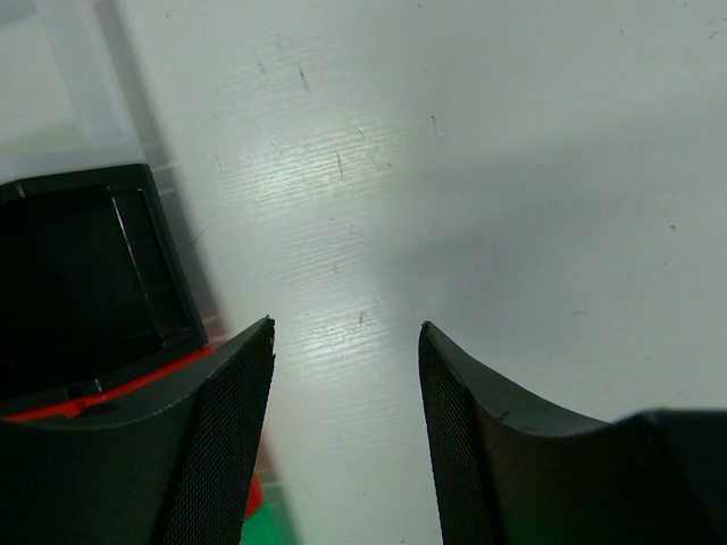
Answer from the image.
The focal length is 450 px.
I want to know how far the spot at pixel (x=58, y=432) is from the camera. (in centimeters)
It's 4.6 centimeters away.
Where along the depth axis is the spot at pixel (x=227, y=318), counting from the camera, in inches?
Roughly 12.4 inches from the viewpoint.
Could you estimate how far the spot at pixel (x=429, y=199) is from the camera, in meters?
Somewhere near 0.284 meters.
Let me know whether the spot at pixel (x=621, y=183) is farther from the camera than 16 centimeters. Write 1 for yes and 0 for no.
1
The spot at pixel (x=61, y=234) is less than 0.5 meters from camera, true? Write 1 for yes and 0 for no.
1
